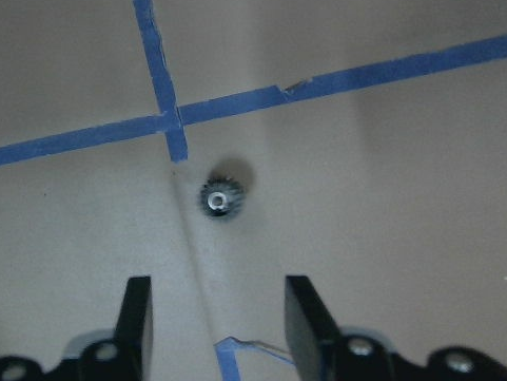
Which vertical way does the arm shift, in its camera's picture, to aim straight at the small black toothed bearing gear at pixel <222, 193>? Return JSON.
Answer: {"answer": "up"}
sideways move needed to align with the small black toothed bearing gear at pixel <222, 193>? [cm] No need to be exact. Return JSON. Count left as positive.
Answer: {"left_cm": -1}
